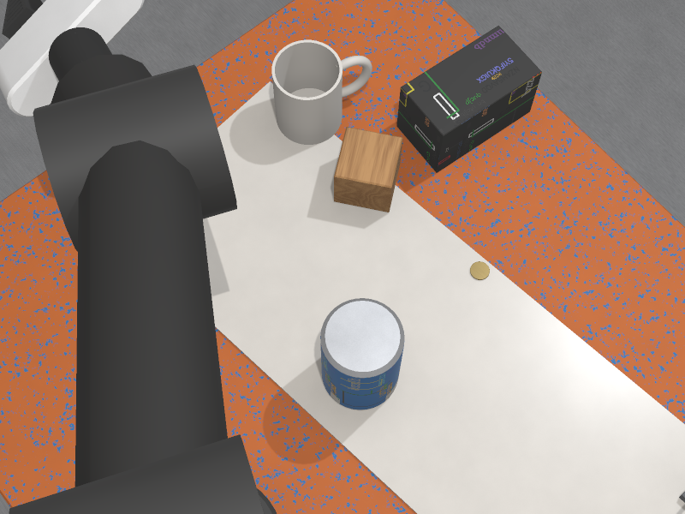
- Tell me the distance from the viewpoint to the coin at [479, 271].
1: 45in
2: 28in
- 1
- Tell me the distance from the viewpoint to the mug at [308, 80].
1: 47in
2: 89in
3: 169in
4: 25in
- 1
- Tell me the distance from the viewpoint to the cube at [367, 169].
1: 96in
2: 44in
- 2
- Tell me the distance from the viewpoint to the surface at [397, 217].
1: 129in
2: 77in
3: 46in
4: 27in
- 3
